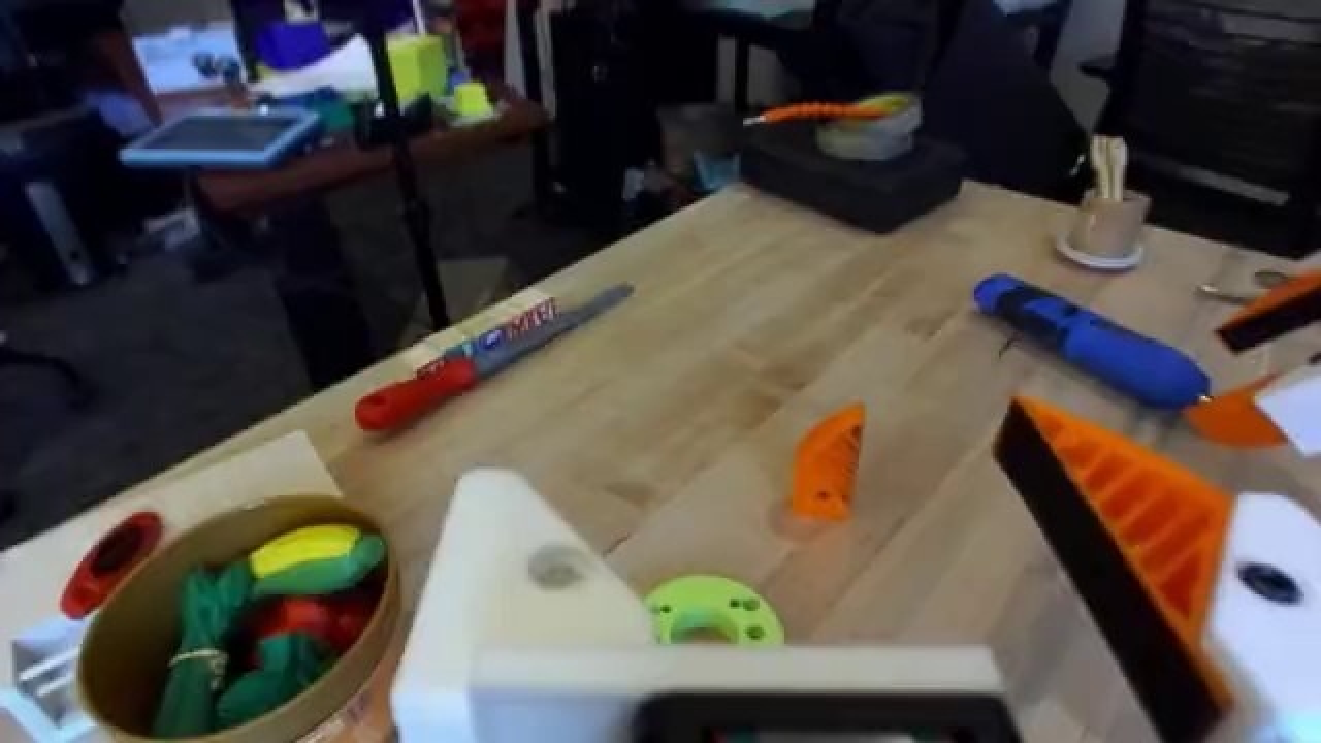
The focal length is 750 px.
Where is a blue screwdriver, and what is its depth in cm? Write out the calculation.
Position in the image: (1144, 368)
Edges: (1079, 366), (1103, 318)
Apparent span = √((1103 - 1079)² + (366 - 318)²) = 54 px
Physical span ≈ 4.4 cm
Distance from the camera = focal length × physical span / apparent span = 750 × 4.4 / 54 = 61.1 cm
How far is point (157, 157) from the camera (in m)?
1.364
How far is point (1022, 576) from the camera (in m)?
0.471
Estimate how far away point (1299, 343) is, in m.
0.665
